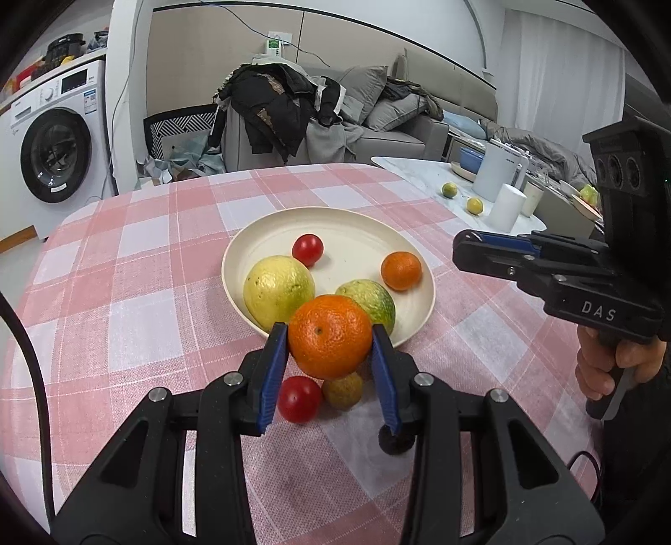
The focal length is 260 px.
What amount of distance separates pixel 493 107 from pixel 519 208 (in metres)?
3.724

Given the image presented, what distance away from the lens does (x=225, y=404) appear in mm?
64

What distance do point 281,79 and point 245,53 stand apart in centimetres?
99.2

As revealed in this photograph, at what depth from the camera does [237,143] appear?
1.118m

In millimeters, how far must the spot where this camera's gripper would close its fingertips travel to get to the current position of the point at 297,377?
69

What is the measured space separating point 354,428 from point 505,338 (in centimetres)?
21.9

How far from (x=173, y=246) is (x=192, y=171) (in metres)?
1.357

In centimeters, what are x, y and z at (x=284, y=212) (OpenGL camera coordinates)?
(-5.9, 6.9, -33.6)

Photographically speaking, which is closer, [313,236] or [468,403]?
[468,403]

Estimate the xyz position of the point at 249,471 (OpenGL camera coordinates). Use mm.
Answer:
(-56, -147, -132)

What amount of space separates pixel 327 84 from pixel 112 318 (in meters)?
1.911

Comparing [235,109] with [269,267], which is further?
[235,109]

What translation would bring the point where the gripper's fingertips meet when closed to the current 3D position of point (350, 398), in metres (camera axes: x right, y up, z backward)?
(0.016, -0.063, -0.040)

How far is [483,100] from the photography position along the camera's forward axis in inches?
107.33

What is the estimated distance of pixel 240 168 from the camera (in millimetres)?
1164

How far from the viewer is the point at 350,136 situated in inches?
60.96

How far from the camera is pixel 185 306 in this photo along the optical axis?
0.768 ft

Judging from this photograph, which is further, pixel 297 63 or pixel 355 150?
pixel 297 63

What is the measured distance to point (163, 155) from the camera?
5.100ft

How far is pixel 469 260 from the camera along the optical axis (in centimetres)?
14.2

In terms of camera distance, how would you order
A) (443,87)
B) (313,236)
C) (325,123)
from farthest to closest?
1. (443,87)
2. (325,123)
3. (313,236)

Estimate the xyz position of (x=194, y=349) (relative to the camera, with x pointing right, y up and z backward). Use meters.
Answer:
(-0.121, -0.076, -0.201)

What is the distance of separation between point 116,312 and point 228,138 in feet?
4.535

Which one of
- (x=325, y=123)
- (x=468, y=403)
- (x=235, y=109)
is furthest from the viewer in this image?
(x=325, y=123)

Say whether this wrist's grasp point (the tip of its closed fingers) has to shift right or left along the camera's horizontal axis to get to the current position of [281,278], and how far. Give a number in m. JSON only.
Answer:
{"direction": "left", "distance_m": 0.038}

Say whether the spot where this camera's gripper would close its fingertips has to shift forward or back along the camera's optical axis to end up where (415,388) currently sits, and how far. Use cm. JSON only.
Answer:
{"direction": "back", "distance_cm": 5.8}

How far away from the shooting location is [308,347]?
0.359 ft
